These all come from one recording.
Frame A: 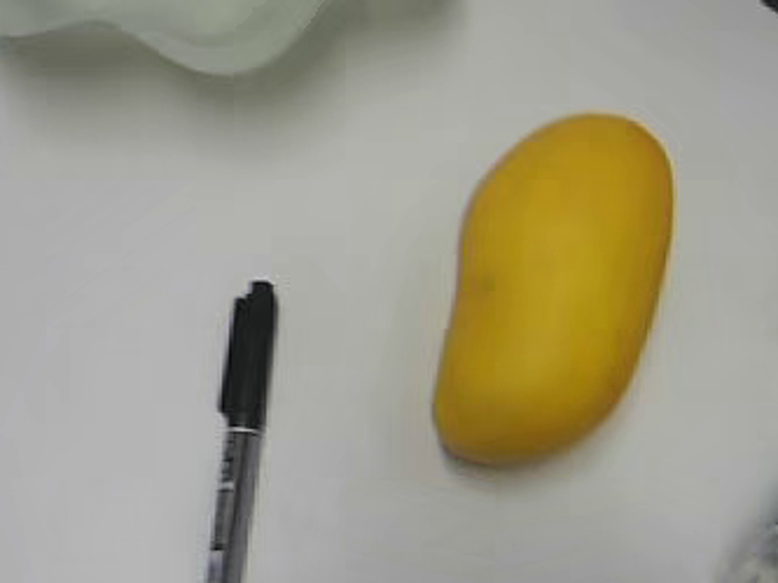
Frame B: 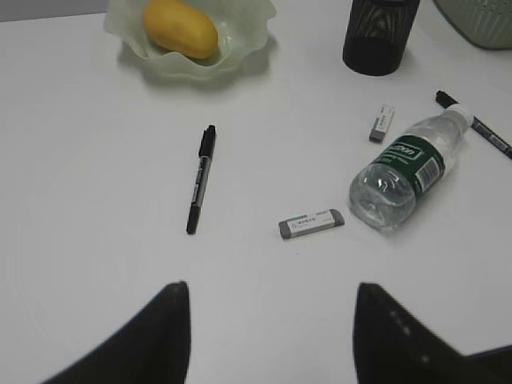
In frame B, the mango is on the left.
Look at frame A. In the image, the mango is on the right.
